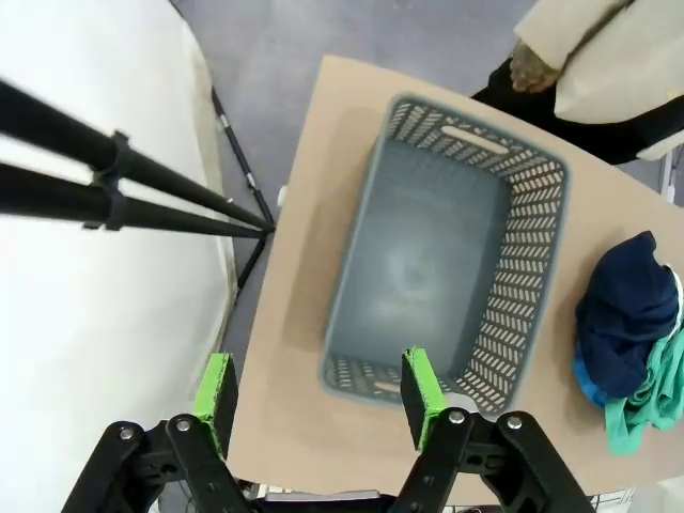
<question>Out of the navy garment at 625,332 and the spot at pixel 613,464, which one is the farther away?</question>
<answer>The spot at pixel 613,464</answer>
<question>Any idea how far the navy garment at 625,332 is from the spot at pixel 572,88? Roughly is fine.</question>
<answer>Approximately 439mm</answer>
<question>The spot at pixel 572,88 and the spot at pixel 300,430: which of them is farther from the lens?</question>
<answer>The spot at pixel 572,88</answer>
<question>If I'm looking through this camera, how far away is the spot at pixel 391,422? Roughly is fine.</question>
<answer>Approximately 494mm</answer>
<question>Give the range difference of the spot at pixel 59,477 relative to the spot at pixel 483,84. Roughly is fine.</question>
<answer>Approximately -975mm</answer>
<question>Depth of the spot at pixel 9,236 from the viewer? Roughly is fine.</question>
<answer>Approximately 333mm</answer>
